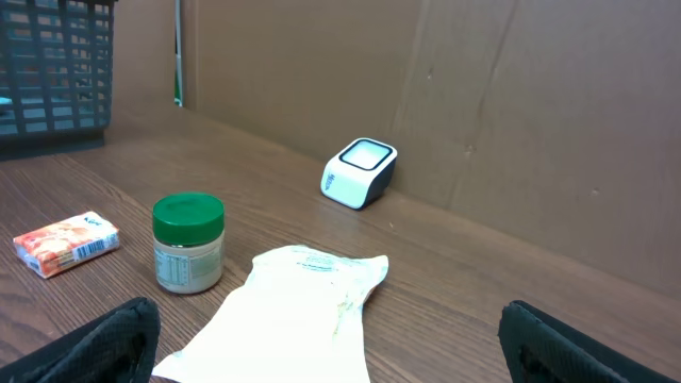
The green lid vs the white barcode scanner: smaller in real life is the green lid.
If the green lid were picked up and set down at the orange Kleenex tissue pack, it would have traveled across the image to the left.
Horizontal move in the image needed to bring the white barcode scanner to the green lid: left.
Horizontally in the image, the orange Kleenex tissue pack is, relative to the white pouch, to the left.
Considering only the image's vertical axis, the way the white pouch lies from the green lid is down.
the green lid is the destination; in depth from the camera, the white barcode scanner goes closer
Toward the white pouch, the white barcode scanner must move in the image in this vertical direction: down.
